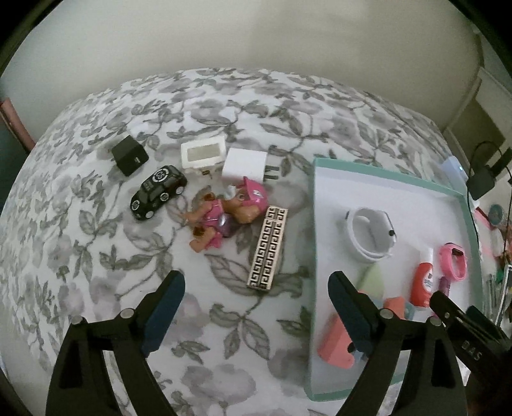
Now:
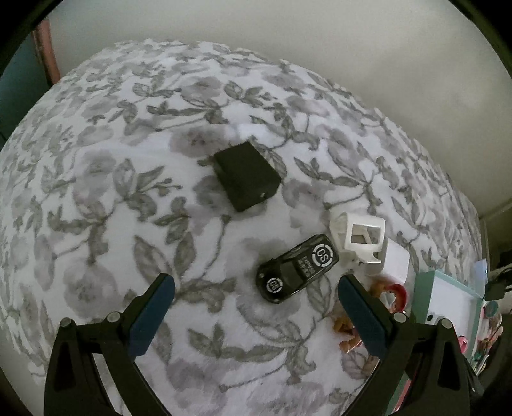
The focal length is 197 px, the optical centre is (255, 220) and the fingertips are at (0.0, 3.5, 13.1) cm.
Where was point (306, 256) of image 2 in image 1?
[149, 179]
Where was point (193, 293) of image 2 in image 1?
[102, 228]
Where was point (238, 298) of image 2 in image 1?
[124, 224]
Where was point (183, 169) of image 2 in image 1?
[103, 167]
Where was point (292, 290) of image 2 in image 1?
[147, 205]
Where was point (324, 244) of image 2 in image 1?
[162, 168]
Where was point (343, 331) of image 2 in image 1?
[197, 233]
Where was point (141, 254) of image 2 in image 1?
[82, 218]
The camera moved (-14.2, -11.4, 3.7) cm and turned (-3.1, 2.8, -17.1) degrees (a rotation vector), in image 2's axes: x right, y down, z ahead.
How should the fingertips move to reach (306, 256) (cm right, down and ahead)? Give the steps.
Match in image 1: (149, 179)
Lens distortion: too large to triangulate
Estimated depth ≈ 14.1 cm
Right of the camera ≈ 3.8 cm
Down from the camera ≈ 2.7 cm
Offset = (right, down, depth) - fingertips = (3.8, 2.7, 14.1) - (0.0, 3.5, 13.1) = (3.8, -0.8, 1.0) cm
Between the fingers? maybe
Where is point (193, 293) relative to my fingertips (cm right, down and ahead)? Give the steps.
Match in image 1: (102, 228)
Lens distortion: too large to triangulate
Estimated depth ≈ 14.2 cm
Right of the camera ≈ -4.9 cm
Down from the camera ≈ 5.8 cm
Offset = (right, down, depth) - fingertips = (-4.9, 5.8, 14.2) - (0.0, 3.5, 13.1) = (-4.9, 2.3, 1.1) cm
Between the fingers? no
